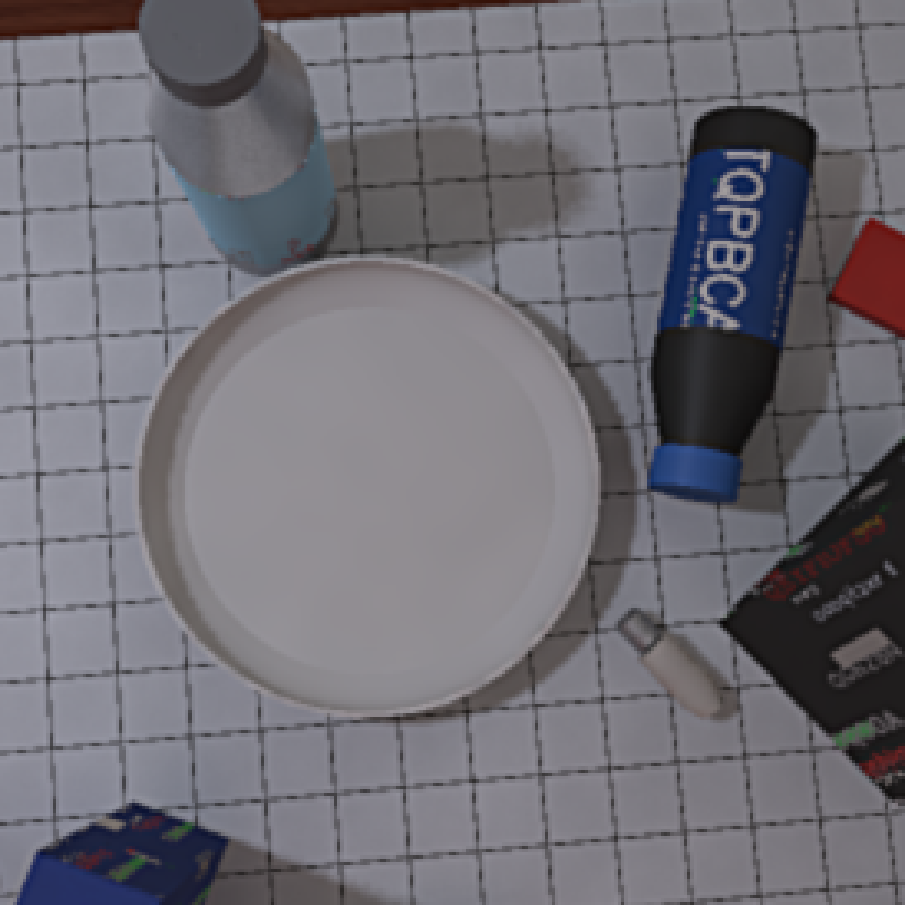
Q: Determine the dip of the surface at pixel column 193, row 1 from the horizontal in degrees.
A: 0
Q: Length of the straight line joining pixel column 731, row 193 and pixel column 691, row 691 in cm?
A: 16.4
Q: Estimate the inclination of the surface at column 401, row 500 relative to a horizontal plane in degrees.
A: 0
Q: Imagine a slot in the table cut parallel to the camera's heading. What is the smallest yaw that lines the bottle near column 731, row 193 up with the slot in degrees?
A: 8
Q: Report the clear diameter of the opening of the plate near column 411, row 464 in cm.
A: 15.1
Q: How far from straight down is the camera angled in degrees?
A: 9
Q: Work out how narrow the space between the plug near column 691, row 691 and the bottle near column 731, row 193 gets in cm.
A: 4.0
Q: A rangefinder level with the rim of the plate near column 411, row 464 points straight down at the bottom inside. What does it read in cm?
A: 1.6
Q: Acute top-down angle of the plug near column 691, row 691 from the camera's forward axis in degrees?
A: 47
